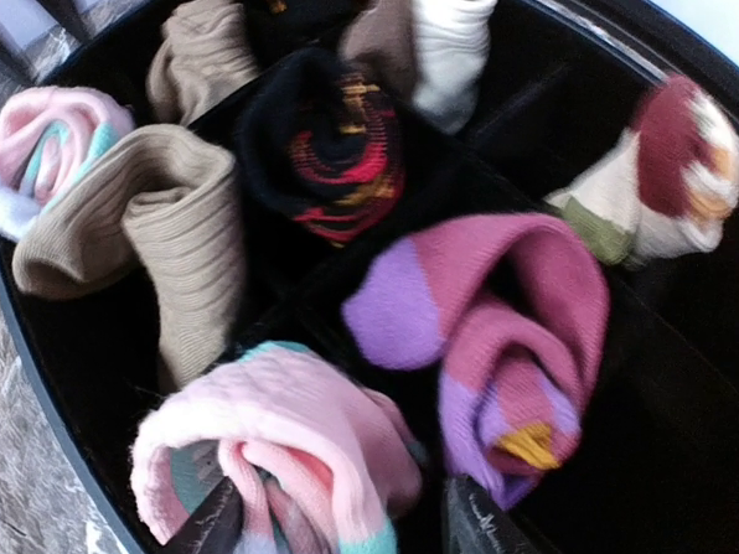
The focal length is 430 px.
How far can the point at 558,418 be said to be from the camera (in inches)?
3.40

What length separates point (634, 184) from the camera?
0.394 feet

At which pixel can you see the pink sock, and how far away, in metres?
(288,462), 0.075 metres

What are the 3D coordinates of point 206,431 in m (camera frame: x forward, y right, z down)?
(0.075, -0.031, 0.030)

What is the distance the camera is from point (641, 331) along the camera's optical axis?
0.118 m

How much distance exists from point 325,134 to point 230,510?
9.2cm

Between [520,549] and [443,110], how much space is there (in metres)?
0.178

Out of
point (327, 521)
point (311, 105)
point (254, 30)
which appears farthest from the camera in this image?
point (254, 30)

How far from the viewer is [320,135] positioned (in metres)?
0.105

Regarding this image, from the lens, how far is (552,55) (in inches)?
6.14

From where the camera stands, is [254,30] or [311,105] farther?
[254,30]

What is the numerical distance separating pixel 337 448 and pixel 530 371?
48mm

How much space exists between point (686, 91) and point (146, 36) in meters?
0.232

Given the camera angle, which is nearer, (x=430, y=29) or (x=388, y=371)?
(x=388, y=371)

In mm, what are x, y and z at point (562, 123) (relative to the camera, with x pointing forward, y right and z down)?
(176, 90, -71)

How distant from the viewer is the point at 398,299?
12.4 cm

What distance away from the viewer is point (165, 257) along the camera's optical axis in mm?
117

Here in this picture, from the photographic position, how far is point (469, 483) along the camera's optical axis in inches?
3.37
